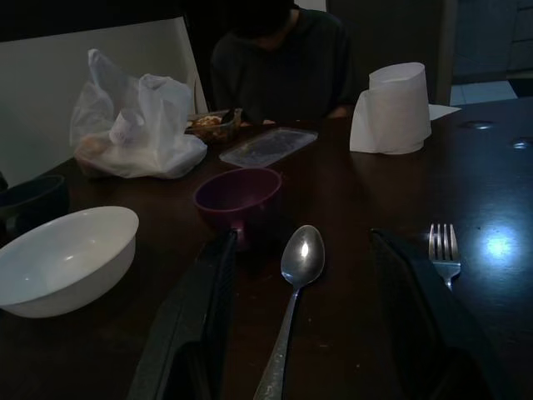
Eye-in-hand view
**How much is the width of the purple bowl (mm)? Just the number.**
78

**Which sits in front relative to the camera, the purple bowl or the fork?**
fork

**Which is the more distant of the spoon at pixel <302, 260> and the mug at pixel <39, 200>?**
mug

